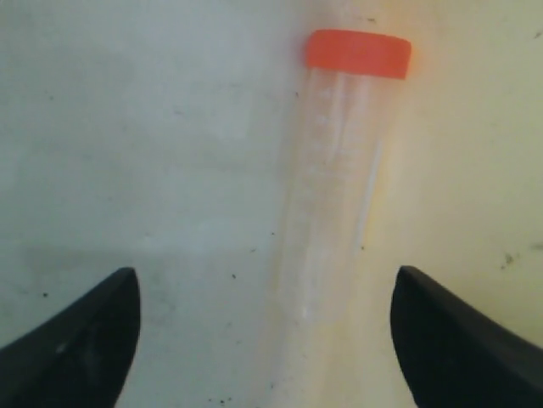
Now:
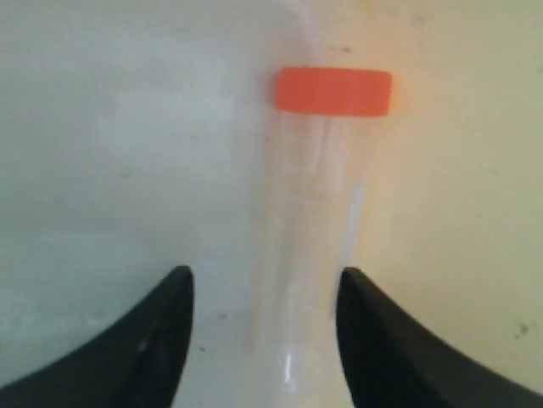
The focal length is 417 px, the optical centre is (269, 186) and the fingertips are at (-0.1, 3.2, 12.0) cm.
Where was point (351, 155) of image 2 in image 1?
[373, 113]
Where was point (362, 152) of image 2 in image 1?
[382, 112]
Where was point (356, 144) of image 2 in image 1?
[378, 104]
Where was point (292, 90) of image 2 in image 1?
[325, 48]
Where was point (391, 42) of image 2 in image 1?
[413, 16]
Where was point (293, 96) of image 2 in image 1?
[326, 53]
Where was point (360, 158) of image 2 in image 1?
[380, 117]
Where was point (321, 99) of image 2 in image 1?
[352, 57]
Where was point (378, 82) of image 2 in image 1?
[400, 47]
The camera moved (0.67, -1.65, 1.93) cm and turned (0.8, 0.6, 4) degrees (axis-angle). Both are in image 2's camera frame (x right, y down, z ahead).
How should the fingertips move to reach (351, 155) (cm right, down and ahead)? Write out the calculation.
Match in image 1: (373, 113)
Lens distortion: small
Without the rotation = (373, 113) rotated by (-0.8, -0.6, -4) degrees = (363, 112)
Shift in y = 112 - 155 = -43 px
Pixels from centre = 112 - 186 = -74 px
Depth = (focal length * move down - pixels from centre * move ahead) / shift = (417 * (-1.65) - (-74) * 1.93) / (-43) = (-688.05 - (-142.82)) / (-43) = -545.23 / (-43) = 12.7 cm
Right of the camera = (x - centre x) * depth / focal length = (351 - 269) * 12.7 / 417 = 2.5 cm
Down from the camera = (y - centre y) * depth / focal length = (155 - 186) * 12.7 / 417 = -0.9 cm
From the fingertips = (right, down, depth) - fingertips = (2.5, -0.9, 12.7) - (-0.1, 3.2, 12.0) = (2.6, -4.1, 0.7) cm
Between the fingers? no
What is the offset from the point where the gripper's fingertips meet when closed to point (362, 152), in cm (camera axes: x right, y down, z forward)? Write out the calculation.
Match in image 1: (382, 112)
Lens distortion: small
Without the rotation = (382, 112) rotated by (-0.8, -0.6, -4) degrees = (372, 111)
Shift in y = 111 - 152 = -41 px
Pixels from centre = 111 - 186 = -75 px
Depth = (focal length * move down - pixels from centre * move ahead) / shift = (417 * (-1.65) - (-75) * 1.93) / (-41) = (-688.05 - (-144.75)) / (-41) = -543.3 / (-41) = 13.3 cm
Right of the camera = (x - centre x) * depth / focal length = (362 - 269) * 13.3 / 417 = 3.0 cm
Down from the camera = (y - centre y) * depth / focal length = (152 - 186) * 13.3 / 417 = -1.1 cm
From the fingertips = (right, down, depth) - fingertips = (3.0, -1.1, 13.3) - (-0.1, 3.2, 12.0) = (3.1, -4.3, 1.3) cm
Between the fingers? no
